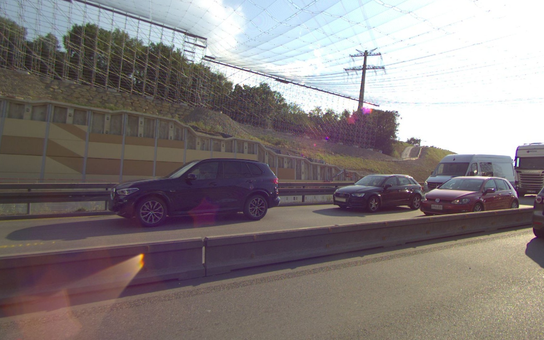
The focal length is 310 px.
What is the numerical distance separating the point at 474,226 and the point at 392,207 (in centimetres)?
438

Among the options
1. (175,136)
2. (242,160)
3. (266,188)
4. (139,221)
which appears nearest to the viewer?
(139,221)

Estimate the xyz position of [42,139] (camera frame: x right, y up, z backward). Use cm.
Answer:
(-3259, 415, -4389)

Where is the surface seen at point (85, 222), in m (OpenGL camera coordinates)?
(-4.68, -1.28, -7.75)

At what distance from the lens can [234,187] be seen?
29.0 ft

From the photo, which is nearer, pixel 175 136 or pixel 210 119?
pixel 175 136

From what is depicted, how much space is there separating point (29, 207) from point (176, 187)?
5.57 metres

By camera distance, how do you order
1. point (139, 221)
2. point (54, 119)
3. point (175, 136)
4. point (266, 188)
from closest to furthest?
point (139, 221) → point (266, 188) → point (54, 119) → point (175, 136)

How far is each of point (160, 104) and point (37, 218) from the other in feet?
217

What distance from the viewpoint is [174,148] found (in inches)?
2116

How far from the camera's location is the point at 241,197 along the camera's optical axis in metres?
8.90

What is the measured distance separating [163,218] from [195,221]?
0.88 metres

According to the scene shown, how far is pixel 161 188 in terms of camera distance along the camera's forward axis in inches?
309

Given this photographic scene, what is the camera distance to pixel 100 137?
47714 millimetres

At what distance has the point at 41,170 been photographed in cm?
4332

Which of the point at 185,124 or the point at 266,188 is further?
the point at 185,124

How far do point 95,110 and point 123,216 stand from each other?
46969 millimetres

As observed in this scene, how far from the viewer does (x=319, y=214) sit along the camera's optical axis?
1014 centimetres

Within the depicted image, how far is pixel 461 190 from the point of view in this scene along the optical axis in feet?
33.9

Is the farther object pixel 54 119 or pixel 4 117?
pixel 54 119

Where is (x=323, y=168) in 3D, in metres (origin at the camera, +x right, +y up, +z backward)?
(12.27, 0.25, -74.08)

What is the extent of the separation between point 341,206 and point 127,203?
8.08 m

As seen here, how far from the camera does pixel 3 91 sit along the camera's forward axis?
51329 millimetres
